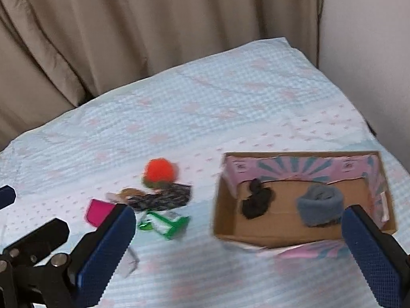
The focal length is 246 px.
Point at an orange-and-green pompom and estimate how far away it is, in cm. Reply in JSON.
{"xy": [158, 171], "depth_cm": 51.3}
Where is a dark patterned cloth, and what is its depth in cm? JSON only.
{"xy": [164, 198], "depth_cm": 49.2}
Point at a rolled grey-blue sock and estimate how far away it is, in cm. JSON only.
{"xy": [320, 204], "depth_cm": 39.2}
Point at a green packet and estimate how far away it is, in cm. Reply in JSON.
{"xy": [164, 224], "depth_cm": 44.8}
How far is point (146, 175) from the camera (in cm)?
51.3
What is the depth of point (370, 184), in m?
0.43
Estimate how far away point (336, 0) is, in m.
0.67
